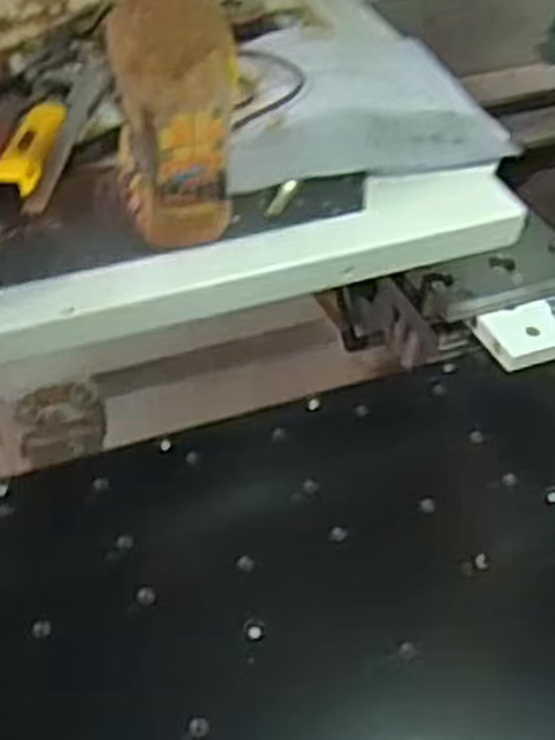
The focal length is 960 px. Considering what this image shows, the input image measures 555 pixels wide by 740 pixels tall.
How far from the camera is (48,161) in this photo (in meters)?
0.681

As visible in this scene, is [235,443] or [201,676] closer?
[201,676]

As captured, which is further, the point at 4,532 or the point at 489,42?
the point at 489,42

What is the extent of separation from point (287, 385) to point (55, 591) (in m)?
0.607

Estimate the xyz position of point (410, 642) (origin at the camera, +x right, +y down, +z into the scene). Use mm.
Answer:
(85, 174, 612)

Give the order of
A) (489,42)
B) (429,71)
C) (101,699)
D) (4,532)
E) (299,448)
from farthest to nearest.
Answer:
(489,42)
(429,71)
(299,448)
(4,532)
(101,699)

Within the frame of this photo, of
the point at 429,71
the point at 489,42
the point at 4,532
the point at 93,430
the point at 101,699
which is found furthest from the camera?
the point at 489,42

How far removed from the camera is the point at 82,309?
612 millimetres

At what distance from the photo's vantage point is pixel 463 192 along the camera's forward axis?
745 millimetres

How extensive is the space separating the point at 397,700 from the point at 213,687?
0.114 meters

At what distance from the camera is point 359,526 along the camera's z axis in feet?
2.207

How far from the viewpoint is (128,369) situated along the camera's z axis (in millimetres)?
1104

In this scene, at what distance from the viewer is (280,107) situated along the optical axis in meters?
0.789

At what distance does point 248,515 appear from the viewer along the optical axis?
67.3 cm

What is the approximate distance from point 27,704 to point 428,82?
606 millimetres

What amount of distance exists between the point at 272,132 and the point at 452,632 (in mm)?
403

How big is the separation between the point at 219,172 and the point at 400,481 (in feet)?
0.853

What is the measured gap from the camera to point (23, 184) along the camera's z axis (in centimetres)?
64.3

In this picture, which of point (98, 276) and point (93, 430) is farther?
point (93, 430)

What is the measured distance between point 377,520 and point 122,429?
0.490m

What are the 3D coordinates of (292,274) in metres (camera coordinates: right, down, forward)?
(0.010, -0.067, 0.670)

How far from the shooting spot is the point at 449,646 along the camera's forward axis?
614mm

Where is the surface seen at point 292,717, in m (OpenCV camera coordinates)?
(0.009, 0.212, 0.578)
